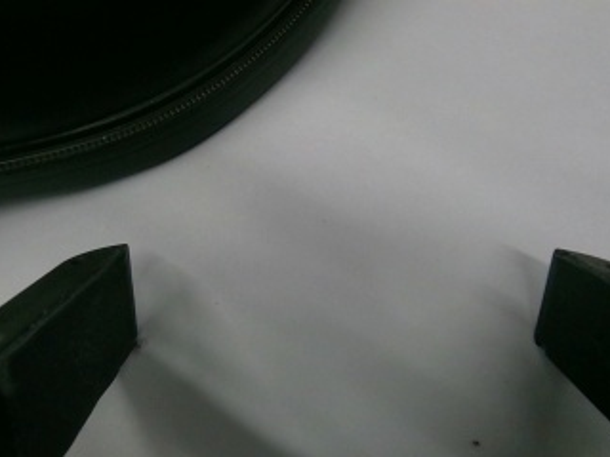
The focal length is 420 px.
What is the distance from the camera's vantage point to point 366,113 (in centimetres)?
13.9

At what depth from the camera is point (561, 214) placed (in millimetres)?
124

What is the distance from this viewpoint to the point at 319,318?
11.3 centimetres

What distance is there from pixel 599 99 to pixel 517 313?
8.3 centimetres

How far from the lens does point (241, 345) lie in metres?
0.11

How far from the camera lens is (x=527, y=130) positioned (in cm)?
13.5

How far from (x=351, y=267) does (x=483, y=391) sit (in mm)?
46

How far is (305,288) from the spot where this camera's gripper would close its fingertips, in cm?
1.2

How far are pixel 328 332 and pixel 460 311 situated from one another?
0.04 metres

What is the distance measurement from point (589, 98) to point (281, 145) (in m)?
0.10

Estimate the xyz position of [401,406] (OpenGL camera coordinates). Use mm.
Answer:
(24, -45, -105)

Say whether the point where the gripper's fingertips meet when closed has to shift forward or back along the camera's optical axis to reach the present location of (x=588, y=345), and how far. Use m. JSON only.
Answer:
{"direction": "back", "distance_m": 0.034}

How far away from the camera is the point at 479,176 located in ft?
0.42

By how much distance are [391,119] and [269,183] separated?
4.6 centimetres

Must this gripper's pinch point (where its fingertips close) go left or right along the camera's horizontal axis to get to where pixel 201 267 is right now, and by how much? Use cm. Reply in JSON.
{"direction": "left", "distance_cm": 3.5}

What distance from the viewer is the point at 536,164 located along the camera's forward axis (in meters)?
0.13

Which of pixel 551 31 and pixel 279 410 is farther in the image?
pixel 551 31

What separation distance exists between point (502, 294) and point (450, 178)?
38 millimetres

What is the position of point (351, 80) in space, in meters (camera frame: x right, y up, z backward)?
(0.016, 0.051, -0.143)

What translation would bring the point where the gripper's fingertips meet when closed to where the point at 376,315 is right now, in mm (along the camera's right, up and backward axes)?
(14, -17, 0)

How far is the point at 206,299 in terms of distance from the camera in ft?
0.38

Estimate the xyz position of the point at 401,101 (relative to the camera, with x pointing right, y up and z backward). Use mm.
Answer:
(32, 43, -141)

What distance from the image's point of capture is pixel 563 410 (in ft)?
0.29
